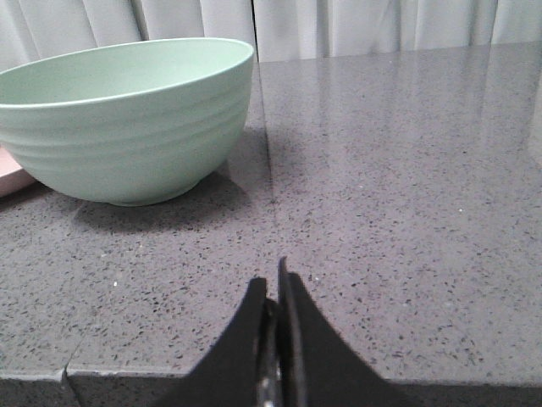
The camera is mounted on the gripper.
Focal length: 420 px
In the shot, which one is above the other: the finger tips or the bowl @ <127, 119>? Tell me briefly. In the shot, the bowl @ <127, 119> is above the finger tips.
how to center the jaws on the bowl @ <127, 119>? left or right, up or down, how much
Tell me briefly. It needs 8.2 cm to the left and 2.8 cm up.
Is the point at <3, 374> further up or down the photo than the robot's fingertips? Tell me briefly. The point at <3, 374> is further down in the photo.
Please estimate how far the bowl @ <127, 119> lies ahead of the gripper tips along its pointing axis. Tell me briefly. 13.3 cm forward.
